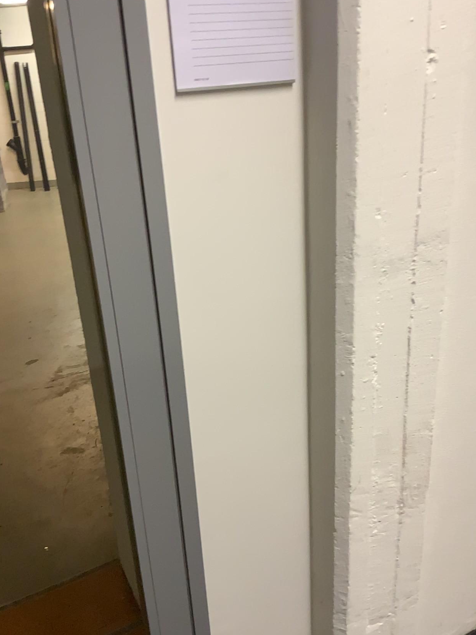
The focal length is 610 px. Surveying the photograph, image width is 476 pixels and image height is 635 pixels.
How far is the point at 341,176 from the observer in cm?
102

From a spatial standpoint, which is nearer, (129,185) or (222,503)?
(129,185)

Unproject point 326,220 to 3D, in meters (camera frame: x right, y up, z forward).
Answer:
(0.16, 0.18, 1.11)

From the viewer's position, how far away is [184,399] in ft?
3.77

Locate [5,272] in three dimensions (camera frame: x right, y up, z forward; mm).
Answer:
(-1151, 224, 3055)

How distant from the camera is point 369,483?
1.30 meters

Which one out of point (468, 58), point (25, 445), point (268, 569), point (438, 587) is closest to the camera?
point (468, 58)

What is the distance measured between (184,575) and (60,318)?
2.24 meters

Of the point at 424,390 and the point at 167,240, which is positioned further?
the point at 424,390

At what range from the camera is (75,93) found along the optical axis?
89cm

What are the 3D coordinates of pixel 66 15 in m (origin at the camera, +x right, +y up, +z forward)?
(-0.24, 0.42, 0.85)

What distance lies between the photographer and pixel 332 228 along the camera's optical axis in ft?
3.58

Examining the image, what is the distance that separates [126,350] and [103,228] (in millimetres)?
215

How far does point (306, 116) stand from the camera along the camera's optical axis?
3.47 feet

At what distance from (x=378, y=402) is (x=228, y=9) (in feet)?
2.50

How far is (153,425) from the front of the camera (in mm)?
1137

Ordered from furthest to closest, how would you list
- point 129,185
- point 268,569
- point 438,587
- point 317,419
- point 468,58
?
point 438,587
point 268,569
point 317,419
point 468,58
point 129,185

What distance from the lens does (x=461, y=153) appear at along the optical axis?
1102 mm

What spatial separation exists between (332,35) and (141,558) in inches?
41.6

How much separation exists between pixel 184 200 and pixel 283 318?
12.4 inches

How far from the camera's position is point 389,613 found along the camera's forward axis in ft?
4.91

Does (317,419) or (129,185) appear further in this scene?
(317,419)

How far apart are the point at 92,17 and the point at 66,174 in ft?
0.84
